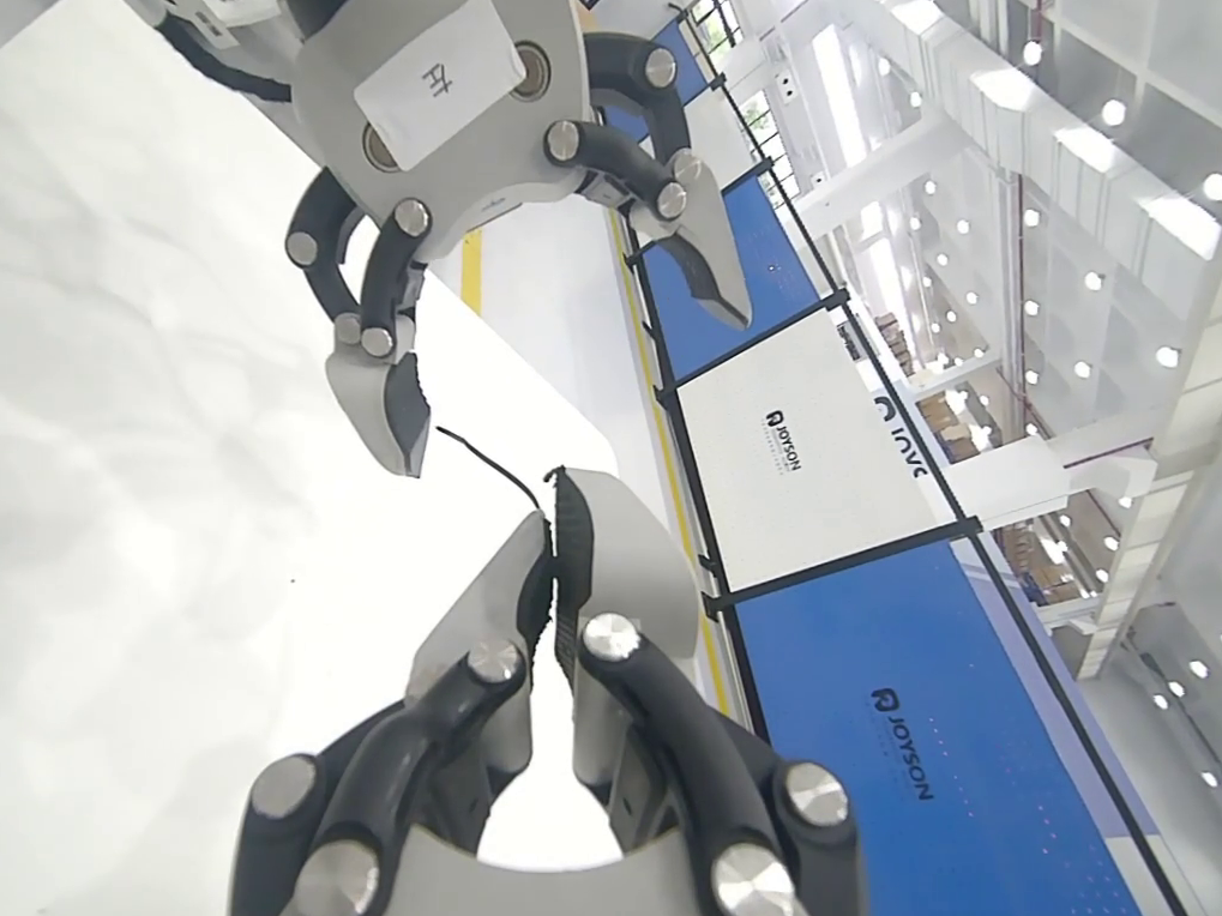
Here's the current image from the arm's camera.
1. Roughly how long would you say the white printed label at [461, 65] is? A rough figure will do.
4 centimetres
